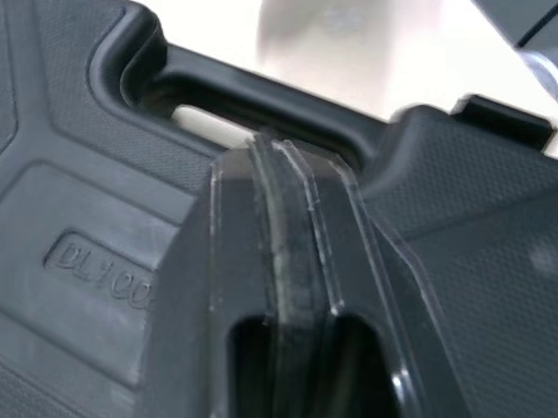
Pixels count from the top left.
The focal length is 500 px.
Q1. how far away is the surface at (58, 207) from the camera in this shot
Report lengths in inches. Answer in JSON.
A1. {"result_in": 5.3}

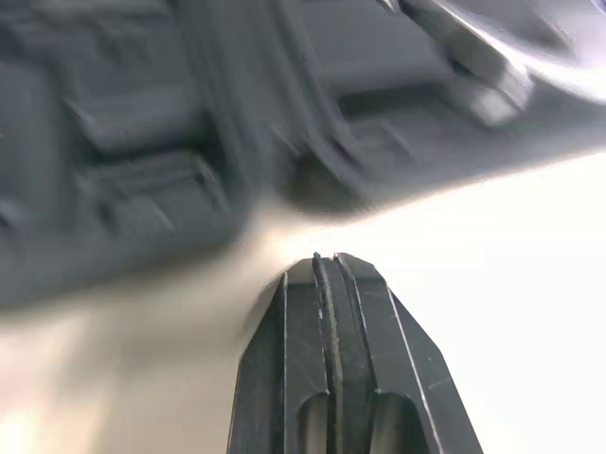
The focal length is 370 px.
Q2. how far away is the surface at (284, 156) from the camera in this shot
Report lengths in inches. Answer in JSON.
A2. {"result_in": 3.5}

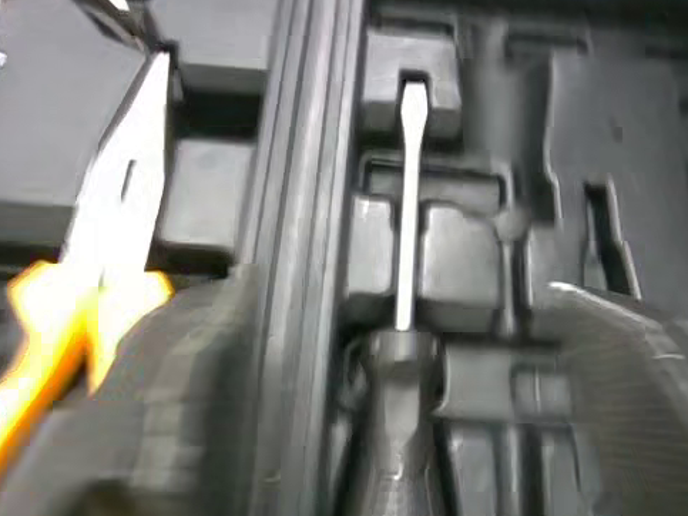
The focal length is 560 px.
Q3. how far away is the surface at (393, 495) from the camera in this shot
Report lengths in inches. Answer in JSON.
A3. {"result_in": 4.3}

